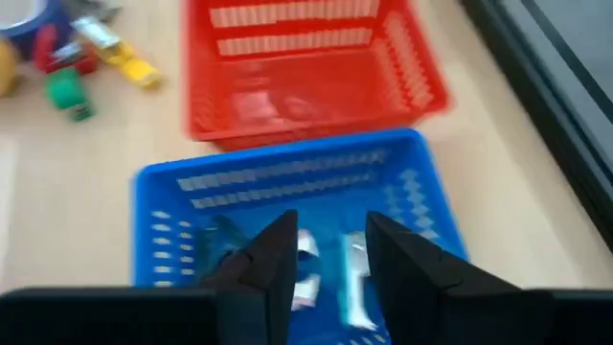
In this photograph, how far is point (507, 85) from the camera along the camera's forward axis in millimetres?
261

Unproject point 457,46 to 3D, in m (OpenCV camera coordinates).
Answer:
(0.137, -0.112, 0.275)

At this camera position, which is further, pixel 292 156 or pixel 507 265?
pixel 507 265

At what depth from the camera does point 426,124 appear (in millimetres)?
243

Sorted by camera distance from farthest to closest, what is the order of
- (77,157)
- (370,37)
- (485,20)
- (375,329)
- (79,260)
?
(485,20) > (370,37) > (77,157) > (79,260) > (375,329)

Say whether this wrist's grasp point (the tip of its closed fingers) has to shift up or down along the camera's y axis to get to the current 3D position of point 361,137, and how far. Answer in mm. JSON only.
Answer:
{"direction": "up", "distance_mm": 37}

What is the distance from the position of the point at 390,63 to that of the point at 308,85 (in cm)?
6.5

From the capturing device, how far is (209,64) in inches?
8.65

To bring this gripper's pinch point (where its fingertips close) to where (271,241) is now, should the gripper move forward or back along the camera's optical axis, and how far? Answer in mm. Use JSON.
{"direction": "back", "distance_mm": 31}

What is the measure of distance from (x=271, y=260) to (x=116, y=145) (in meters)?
0.201

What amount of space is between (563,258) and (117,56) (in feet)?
1.165

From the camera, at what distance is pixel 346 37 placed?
0.251 m

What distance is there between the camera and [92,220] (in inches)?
7.83

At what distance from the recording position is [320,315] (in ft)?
0.600

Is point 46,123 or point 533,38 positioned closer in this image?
point 46,123

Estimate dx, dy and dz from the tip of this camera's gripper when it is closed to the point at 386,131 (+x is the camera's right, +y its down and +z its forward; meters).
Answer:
(0.035, -0.041, 0.064)

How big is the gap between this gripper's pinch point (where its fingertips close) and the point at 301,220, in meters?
0.098

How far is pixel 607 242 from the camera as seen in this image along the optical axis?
8.37 inches

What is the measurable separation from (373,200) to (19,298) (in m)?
0.195

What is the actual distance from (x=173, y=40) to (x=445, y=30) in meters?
0.241

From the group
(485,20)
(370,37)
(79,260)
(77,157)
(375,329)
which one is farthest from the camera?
(485,20)

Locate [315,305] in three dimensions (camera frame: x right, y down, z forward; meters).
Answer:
(0.007, 0.080, 0.184)

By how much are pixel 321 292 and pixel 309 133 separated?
96 millimetres

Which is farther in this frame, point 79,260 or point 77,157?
point 77,157

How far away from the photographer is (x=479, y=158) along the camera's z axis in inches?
9.17

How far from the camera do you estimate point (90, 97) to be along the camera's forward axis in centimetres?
23.4

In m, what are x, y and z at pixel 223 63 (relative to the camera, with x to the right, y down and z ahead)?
(-0.064, -0.086, 0.247)
